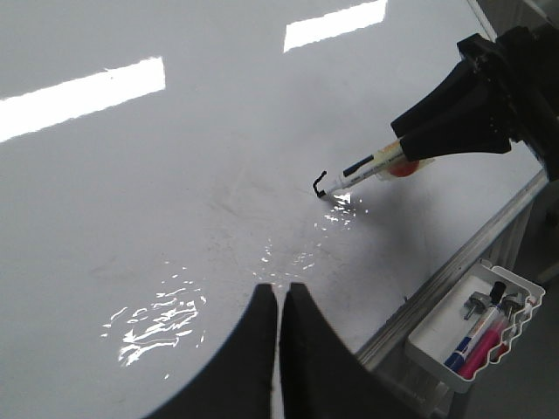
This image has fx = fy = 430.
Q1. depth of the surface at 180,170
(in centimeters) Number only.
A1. 34.2

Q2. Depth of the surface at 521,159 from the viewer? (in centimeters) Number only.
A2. 55.7

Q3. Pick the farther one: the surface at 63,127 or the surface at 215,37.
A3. surface at 215,37

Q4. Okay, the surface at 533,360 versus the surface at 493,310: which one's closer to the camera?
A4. surface at 493,310

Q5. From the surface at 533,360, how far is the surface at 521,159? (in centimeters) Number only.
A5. 98.3

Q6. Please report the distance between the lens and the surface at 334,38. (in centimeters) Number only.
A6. 46.4

